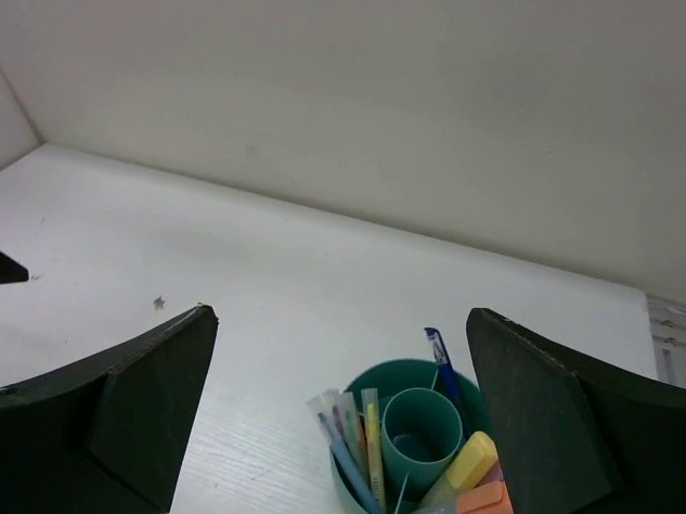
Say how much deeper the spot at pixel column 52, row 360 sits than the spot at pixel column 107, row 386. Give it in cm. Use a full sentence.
Seen from the camera, the spot at pixel column 52, row 360 lies further off than the spot at pixel column 107, row 386 by about 41.1 cm.
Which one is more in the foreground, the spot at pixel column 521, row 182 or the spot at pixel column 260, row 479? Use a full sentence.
Of the two, the spot at pixel column 521, row 182 and the spot at pixel column 260, row 479, the one nearest the camera is the spot at pixel column 260, row 479.
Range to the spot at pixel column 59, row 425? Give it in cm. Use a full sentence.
In this image, the depth of the spot at pixel column 59, row 425 is roughly 6.9 cm.
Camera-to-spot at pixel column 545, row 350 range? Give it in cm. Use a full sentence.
Along the camera's viewing axis, the spot at pixel column 545, row 350 is 9.8 cm out.
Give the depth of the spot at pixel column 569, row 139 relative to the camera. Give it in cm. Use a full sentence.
The z-distance from the camera to the spot at pixel column 569, row 139 is 49.6 cm.
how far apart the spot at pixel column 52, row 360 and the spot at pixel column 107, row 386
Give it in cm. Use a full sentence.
Measured in 3D, the distance from the spot at pixel column 52, row 360 to the spot at pixel column 107, row 386 is 51.5 cm.
